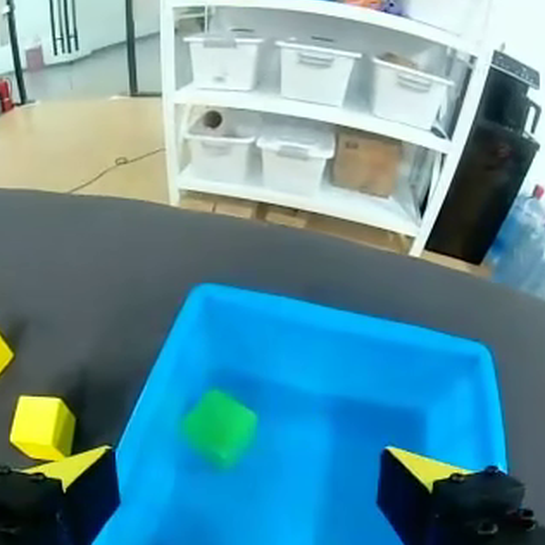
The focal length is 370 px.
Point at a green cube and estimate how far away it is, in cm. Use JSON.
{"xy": [221, 425], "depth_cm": 18.6}
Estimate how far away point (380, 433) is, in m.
0.213
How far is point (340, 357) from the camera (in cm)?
20.0
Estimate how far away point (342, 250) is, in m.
0.331
